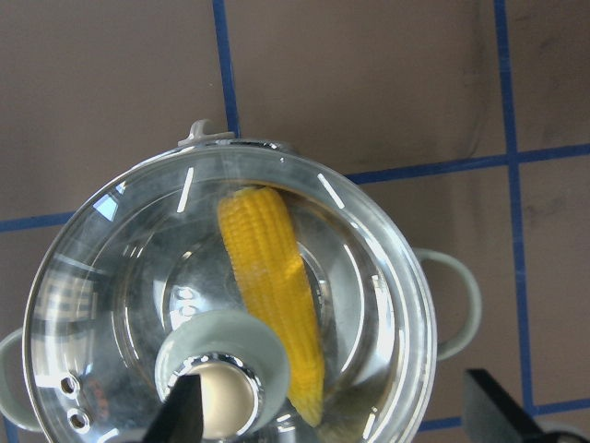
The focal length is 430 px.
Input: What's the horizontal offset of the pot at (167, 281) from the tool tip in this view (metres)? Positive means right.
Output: -0.109
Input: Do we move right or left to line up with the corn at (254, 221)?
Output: left
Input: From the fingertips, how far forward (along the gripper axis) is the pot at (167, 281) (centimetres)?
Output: 15.8
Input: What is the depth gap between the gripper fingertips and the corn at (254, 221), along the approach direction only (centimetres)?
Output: 12.4
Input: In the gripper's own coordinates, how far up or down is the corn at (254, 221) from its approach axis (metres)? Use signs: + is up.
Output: 0.047
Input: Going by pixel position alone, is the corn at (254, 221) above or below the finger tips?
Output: above
